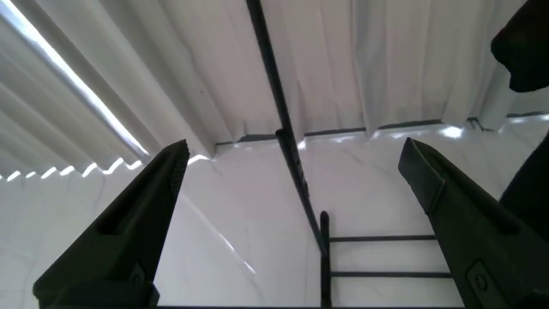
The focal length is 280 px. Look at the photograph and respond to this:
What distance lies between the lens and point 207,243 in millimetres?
1321

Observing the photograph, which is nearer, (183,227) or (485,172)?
(485,172)

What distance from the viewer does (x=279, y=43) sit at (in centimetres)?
120.7

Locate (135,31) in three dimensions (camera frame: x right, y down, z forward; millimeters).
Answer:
(-579, -531, 1172)

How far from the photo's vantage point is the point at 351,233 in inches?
46.75

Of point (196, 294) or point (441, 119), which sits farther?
point (441, 119)

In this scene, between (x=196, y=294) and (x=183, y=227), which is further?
(x=183, y=227)

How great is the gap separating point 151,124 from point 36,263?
0.965 meters

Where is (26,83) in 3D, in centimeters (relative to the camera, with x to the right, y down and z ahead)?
(-122.0, -36.1, 136.6)

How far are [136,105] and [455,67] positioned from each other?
1519mm

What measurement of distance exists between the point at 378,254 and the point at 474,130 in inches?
31.39

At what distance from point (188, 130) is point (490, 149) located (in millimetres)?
1480

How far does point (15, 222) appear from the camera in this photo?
5.642ft

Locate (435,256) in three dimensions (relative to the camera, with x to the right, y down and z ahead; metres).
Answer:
(0.615, 0.377, 1.048)

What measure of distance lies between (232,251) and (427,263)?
79.3 cm

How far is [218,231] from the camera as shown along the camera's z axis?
4.425 feet

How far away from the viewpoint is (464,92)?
1.258 metres

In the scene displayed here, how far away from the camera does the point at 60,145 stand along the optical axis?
5.617 ft

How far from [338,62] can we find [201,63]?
0.649 metres

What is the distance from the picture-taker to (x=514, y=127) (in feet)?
4.259

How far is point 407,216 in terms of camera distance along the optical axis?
46.14 inches
